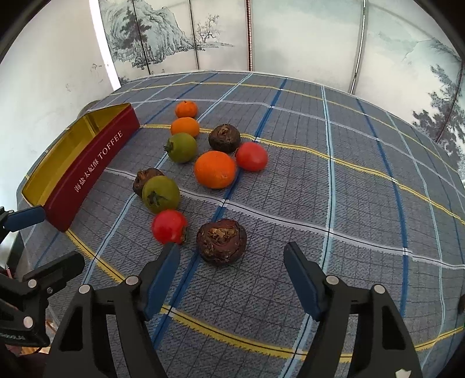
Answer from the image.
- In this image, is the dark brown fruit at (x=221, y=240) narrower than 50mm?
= yes
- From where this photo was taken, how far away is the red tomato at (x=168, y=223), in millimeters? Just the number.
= 135
